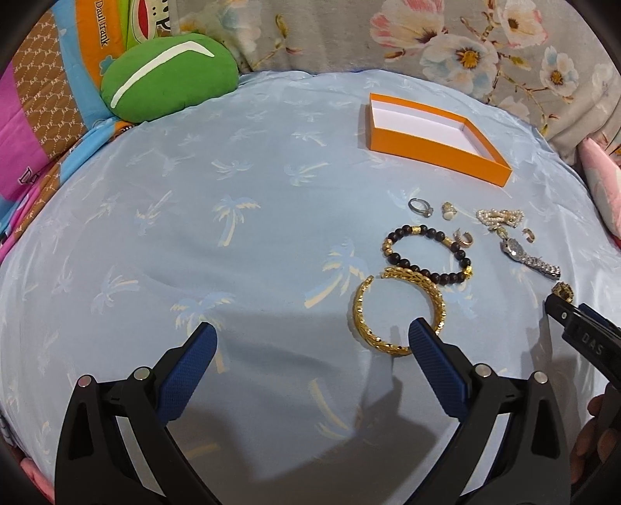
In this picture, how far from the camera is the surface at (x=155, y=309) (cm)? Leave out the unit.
13.0
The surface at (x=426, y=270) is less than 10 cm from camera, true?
Nope.
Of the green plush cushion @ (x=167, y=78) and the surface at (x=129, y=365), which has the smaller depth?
surface at (x=129, y=365)
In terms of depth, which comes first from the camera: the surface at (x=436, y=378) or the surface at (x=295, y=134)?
surface at (x=436, y=378)
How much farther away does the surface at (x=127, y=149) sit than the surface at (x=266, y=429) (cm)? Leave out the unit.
19.5
